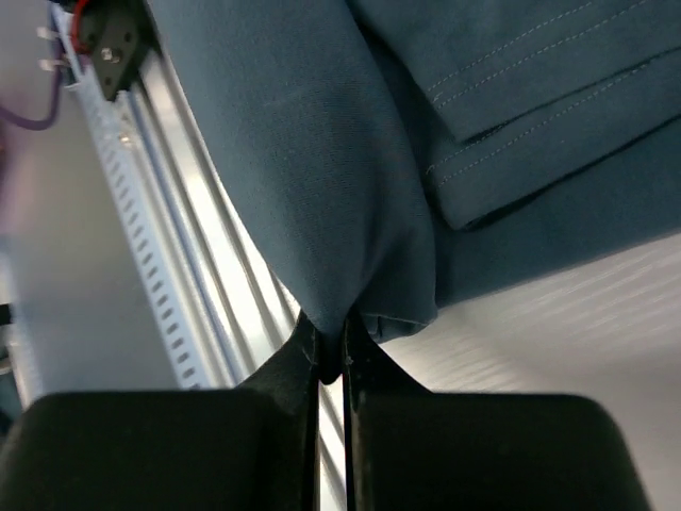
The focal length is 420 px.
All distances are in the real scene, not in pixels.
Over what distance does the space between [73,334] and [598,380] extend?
0.454m

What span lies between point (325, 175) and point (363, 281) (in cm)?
3.3

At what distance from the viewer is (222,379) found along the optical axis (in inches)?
10.04

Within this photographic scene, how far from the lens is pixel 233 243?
0.777 feet

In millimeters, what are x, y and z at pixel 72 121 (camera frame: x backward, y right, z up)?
(-358, -231, 117)

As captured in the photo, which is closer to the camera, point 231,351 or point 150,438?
point 150,438

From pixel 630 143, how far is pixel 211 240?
0.209 meters

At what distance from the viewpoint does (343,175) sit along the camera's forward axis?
11.9 centimetres

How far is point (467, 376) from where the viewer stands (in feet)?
0.513

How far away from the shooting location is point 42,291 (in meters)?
0.468

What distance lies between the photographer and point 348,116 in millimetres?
122

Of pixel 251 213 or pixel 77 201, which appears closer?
pixel 251 213

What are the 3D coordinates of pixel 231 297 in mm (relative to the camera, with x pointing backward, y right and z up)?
(-243, -63, -24)

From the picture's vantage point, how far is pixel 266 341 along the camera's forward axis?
8.96 inches

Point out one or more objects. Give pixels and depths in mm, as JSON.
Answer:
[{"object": "t-shirt cloth", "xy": [310, 181], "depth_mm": 116}]

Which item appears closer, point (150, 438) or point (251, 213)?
point (150, 438)

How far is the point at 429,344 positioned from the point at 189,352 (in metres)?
0.176

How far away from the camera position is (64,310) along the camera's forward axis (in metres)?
0.427
